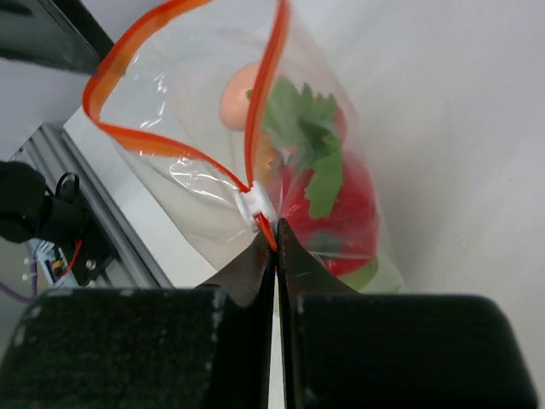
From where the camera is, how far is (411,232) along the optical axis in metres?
0.338

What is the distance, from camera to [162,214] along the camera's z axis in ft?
1.568

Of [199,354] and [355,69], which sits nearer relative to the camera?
[199,354]

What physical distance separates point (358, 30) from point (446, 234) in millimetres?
304

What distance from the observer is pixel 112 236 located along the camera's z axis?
0.493 metres

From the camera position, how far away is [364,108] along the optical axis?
1.368 feet

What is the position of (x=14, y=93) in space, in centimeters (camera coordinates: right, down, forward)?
(-48.9, -17.0, 62.7)

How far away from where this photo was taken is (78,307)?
44mm

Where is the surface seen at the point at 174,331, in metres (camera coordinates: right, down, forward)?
(-0.013, 0.019, 0.043)

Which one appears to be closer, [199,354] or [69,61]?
[199,354]

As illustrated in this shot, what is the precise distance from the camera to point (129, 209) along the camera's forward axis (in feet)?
1.673

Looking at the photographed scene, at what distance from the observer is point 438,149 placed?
0.362 meters

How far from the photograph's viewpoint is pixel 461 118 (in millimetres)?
366

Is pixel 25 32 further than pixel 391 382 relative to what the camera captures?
Yes

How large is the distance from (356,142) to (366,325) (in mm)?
374

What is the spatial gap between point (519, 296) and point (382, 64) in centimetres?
30.1

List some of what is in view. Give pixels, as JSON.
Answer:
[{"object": "white slider", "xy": [255, 205]}]
